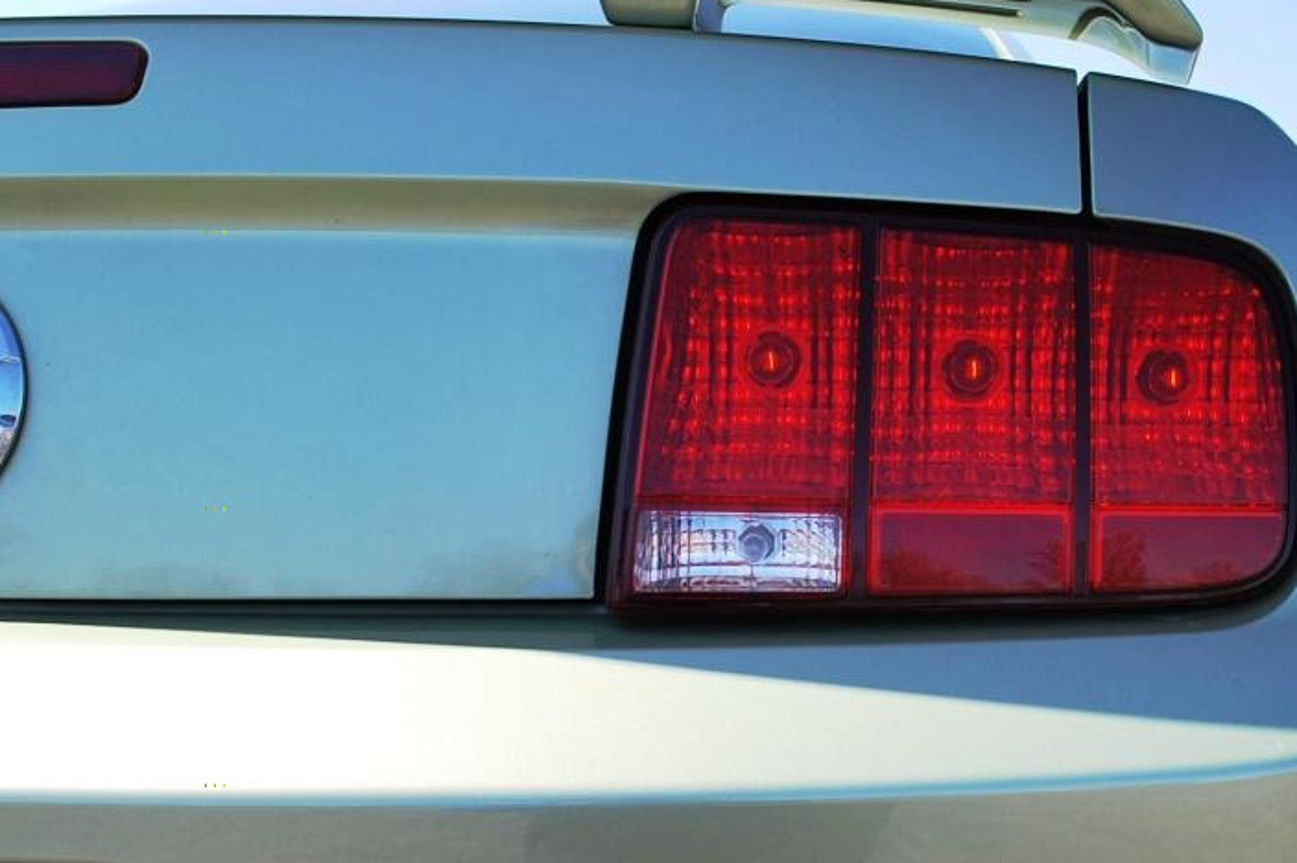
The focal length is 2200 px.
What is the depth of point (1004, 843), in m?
1.169
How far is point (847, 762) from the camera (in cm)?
116.2
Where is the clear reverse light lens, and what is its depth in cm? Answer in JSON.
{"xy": [737, 552], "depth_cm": 123.4}
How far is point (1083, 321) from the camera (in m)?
1.252
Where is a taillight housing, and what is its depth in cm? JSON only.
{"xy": [949, 417], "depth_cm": 124.9}
